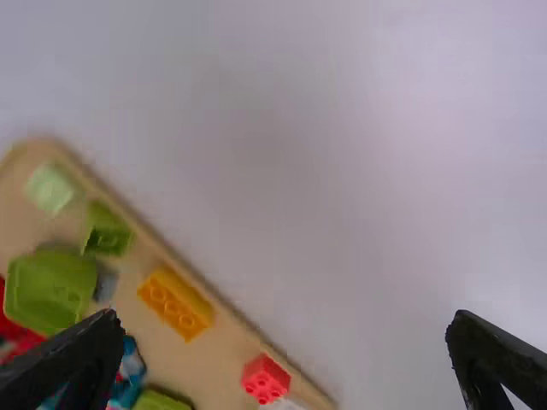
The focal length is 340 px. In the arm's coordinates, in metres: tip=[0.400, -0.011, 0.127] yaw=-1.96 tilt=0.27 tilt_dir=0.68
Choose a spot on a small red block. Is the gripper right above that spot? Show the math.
Small red block: pixel (267, 379)
Where the gripper would land: (332, 189)
Offset right in the picture ≈ -0.046 m
Offset up in the picture ≈ -0.166 m
Picture right, in the arm's axes = (cos(yaw), sin(yaw)) = (cos(-1.96), sin(-1.96)) = (-0.379, -0.925)
Picture up, in the arm's axes = (-sin(yaw), cos(yaw)) = (0.925, -0.379)
Move = offset right × picture right + offset up × picture up = -0.046 × (-0.379, -0.925) + (-0.166) × (0.925, -0.379) = (-0.136, 0.105) m
Target = tip + move = (0.400, -0.011) + (-0.136, 0.105) = (0.264, 0.094) m
Distance to move = √((-0.136)² + 0.105²) = 0.172 m
Lined up (within 0.02 m)? 0.172 ≥ 0.02, so no
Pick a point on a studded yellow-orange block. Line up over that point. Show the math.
Studded yellow-orange block: pixel (177, 303)
Where the gripper would land: (332, 189)
Offset right in the picture ≈ -0.117 m
Offset up in the picture ≈ -0.096 m
Picture right, in the arm's axes = (cos(yaw), sin(yaw)) = (cos(-1.96), sin(-1.96)) = (-0.379, -0.925)
Picture up, in the arm's axes = (-sin(yaw), cos(yaw)) = (0.925, -0.379)
Move = offset right × picture right + offset up × picture up = -0.117 × (-0.379, -0.925) + (-0.096) × (0.925, -0.379) = (-0.044, 0.145) m
Target = tip + move = (0.400, -0.011) + (-0.044, 0.145) = (0.356, 0.134) m
Distance to move = √((-0.044)² + 0.145²) = 0.152 m
Already lined up (within 0.02 m)? 0.152 ≥ 0.02, so no
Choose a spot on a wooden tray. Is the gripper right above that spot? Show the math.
Wooden tray: pixel (219, 360)
Where the gripper would land: (332, 189)
Offset right in the picture ≈ -0.099 m
Offset up in the picture ≈ -0.173 m
Picture right, in the arm's axes = (cos(yaw), sin(yaw)) = (cos(-1.96), sin(-1.96)) = (-0.379, -0.925)
Picture up, in the arm's axes = (-sin(yaw), cos(yaw)) = (0.925, -0.379)
Move = offset right × picture right + offset up × picture up = -0.099 × (-0.379, -0.925) + (-0.173) × (0.925, -0.379) = (-0.123, 0.157) m
Target = tip + move = (0.400, -0.011) + (-0.123, 0.157) = (0.277, 0.146) m
Distance to move = √((-0.123)² + 0.157²) = 0.199 m
Lined up (within 0.02 m)? 0.199 ≥ 0.02, so no
